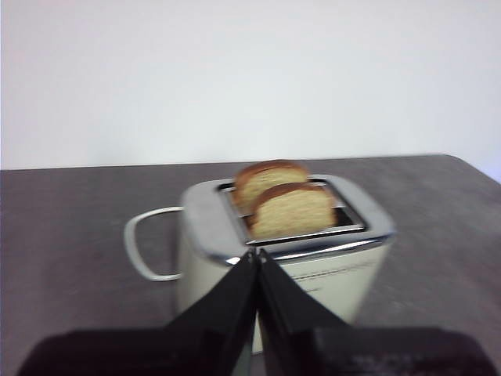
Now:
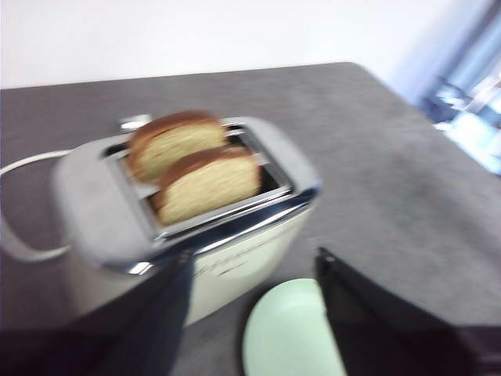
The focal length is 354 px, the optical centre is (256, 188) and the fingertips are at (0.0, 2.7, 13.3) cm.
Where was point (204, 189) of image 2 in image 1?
[287, 215]
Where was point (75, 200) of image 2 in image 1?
[193, 212]
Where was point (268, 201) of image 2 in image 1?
[342, 232]
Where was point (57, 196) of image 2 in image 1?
[182, 209]
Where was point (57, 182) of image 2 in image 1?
[183, 201]
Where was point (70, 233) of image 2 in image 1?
[188, 231]
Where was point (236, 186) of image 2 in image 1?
[314, 217]
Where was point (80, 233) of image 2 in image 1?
[195, 233]
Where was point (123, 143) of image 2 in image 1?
[231, 183]
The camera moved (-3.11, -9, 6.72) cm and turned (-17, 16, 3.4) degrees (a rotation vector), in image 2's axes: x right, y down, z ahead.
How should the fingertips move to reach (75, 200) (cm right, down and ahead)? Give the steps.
Same point in image 1: (193, 212)
Lens distortion: small
With the camera's turn undone = (193, 212) rotated by (17, -16, -3.4) degrees = (77, 109)
Shift in y = 109 − 200 = -91 px
Pixels from centre = 109 − 188 = -79 px
Depth = (focal length × move down − pixels from centre × move ahead) ÷ shift = (354 × (-9) − (-79) × 6.72) ÷ (-91) = (-3186 − (-530.88)) ÷ (-91) = -2655.12 ÷ (-91) = 29.2 cm
Right of the camera = (x − centre x) × depth ÷ focal length = (75 − 256) × 29.2 ÷ 354 = -14.9 cm
Down from the camera = (y − centre y) × depth ÷ focal length = (200 − 188) × 29.2 ÷ 354 = 1.0 cm
From the fingertips = (right, down, depth) − fingertips = (-14.9, 1.0, 29.2) − (0.0, 2.7, 13.3) = (-14.9, -1.7, 15.9) cm
Is that point where the fingertips would close? no
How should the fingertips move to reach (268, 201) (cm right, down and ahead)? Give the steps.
Same point in image 1: (342, 232)
Lens distortion: small
With the camera's turn undone = (342, 232) rotated by (17, -16, -3.4) degrees = (240, 124)
Shift in y = 124 − 201 = -77 px
Pixels from centre = 124 − 188 = -64 px
Depth = (focal length × move down − pixels from centre × move ahead) ÷ shift = (354 × (-9) − (-64) × 6.72) ÷ (-77) = (-3186 − (-430.08)) ÷ (-77) = -2755.92 ÷ (-77) = 35.8 cm
Right of the camera = (x − centre x) × depth ÷ focal length = (268 − 256) × 35.8 ÷ 354 = 1.2 cm
Down from the camera = (y − centre y) × depth ÷ focal length = (201 − 188) × 35.8 ÷ 354 = 1.3 cm
From the fingertips = (right, down, depth) − fingertips = (1.2, 1.3, 35.8) − (0.0, 2.7, 13.3) = (1.2, -1.4, 22.5) cm
Is that point where the fingertips would close? no
